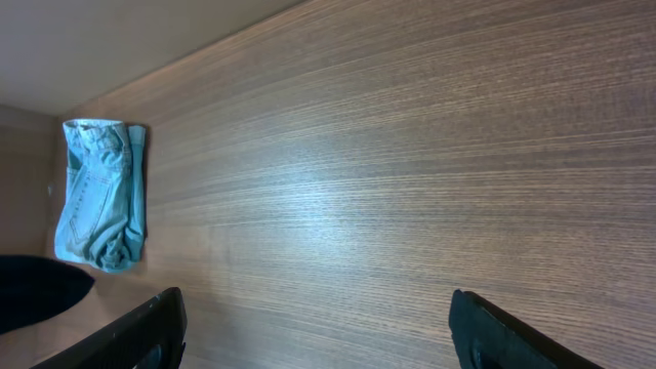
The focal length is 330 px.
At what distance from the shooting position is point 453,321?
0.309 feet

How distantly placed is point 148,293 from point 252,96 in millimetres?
365

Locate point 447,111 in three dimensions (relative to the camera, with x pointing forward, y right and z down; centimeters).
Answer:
(30.9, 11.4, -6.7)

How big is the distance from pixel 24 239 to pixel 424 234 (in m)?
0.942

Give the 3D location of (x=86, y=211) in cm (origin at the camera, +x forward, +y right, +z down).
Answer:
(61.2, -44.2, 5.2)

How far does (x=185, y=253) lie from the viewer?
19.61 inches

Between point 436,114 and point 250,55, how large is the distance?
0.922 feet

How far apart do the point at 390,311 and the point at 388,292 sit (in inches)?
0.68

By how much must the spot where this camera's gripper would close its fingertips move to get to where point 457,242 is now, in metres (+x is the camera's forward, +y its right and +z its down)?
(0.198, 0.118, 0.017)

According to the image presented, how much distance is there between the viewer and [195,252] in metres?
0.486

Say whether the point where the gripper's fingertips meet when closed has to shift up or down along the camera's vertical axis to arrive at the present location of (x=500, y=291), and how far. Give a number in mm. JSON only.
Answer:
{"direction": "down", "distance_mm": 54}

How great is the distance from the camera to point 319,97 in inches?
15.41

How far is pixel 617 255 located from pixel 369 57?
27.7 centimetres

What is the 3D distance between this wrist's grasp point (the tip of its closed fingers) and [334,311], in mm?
276

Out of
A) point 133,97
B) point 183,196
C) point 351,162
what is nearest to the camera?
point 351,162

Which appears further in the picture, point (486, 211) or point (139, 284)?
point (139, 284)

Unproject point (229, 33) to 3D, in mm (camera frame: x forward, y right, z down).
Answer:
(486, -141, -221)

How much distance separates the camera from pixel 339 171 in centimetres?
36.6

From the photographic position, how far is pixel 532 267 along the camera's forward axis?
26.0 centimetres

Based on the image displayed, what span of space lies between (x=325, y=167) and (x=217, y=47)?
0.283 meters

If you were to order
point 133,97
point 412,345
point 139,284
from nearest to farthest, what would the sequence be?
point 412,345 → point 139,284 → point 133,97

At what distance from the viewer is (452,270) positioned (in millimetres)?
293

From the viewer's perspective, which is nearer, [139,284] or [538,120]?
[538,120]

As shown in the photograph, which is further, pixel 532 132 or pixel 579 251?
pixel 532 132

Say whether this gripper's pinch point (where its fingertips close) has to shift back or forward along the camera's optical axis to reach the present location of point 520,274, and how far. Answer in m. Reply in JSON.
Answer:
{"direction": "forward", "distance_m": 0.170}

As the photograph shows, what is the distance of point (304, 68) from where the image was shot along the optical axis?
1.339ft

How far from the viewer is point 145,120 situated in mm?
601
